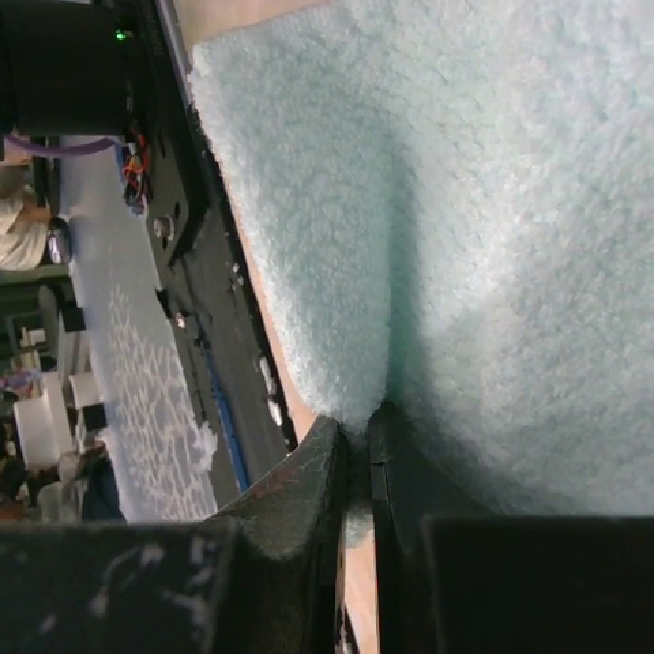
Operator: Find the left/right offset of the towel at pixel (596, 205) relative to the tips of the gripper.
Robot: right by 33 millimetres
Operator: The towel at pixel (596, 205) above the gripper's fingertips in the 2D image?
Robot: yes
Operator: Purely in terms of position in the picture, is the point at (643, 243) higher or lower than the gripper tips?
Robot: higher
